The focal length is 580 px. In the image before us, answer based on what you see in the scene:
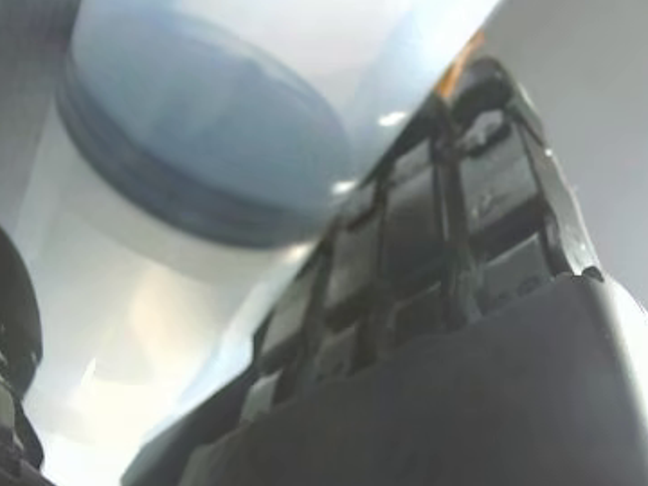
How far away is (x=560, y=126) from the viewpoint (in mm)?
533

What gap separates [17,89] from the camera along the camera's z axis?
12.6cm

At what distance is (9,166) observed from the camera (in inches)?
5.55

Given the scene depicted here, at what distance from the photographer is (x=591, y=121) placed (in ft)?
1.71

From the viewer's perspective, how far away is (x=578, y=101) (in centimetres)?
51.8

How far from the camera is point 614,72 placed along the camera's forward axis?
497 mm

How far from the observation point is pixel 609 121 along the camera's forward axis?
51.6cm

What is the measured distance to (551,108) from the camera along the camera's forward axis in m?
0.53

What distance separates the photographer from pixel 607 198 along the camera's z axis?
0.54 metres
